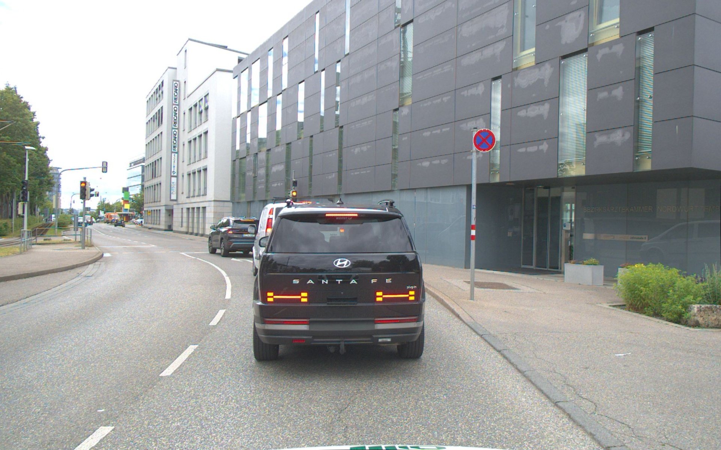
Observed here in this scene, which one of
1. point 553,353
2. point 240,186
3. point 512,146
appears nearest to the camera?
point 553,353

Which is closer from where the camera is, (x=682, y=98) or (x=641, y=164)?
(x=682, y=98)

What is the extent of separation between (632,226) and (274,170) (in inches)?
1005

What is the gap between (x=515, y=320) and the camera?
9162 mm

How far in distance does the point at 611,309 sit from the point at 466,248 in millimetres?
10295

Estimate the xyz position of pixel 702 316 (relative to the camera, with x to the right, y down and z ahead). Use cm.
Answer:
(530, 143, 955)

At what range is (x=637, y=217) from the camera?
18.1 meters

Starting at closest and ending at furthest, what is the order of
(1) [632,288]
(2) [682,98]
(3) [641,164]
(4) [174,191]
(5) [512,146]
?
(1) [632,288], (2) [682,98], (3) [641,164], (5) [512,146], (4) [174,191]

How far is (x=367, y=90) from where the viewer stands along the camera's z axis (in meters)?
27.6

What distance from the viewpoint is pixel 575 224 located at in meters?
19.9

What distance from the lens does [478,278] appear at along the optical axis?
1592 cm

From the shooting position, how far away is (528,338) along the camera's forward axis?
310 inches

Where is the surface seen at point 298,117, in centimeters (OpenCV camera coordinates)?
(-399, -584, 3557)

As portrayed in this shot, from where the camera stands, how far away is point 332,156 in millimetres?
31102

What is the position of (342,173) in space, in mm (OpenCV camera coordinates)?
(-1179, -2288, 30214)

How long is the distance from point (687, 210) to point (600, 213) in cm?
280

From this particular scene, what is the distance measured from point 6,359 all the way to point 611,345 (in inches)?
282

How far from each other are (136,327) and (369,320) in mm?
4680

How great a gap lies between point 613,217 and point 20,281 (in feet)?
55.8

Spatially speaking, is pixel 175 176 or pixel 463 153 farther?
pixel 175 176

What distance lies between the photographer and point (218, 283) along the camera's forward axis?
594 inches

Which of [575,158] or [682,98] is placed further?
[575,158]

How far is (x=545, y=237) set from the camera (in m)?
22.5
